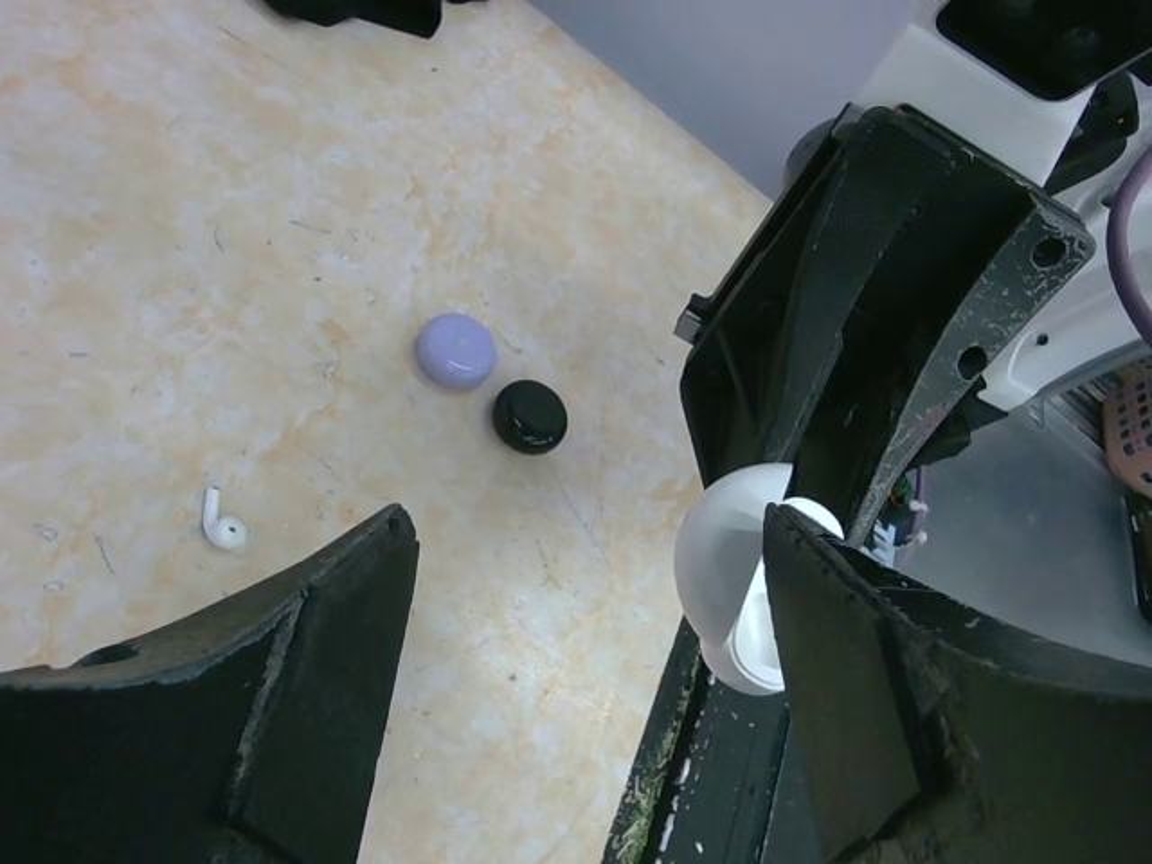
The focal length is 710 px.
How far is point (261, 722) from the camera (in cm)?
8.1
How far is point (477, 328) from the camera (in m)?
0.44
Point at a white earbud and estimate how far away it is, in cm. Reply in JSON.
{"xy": [225, 531], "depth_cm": 33.4}
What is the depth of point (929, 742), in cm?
7.4
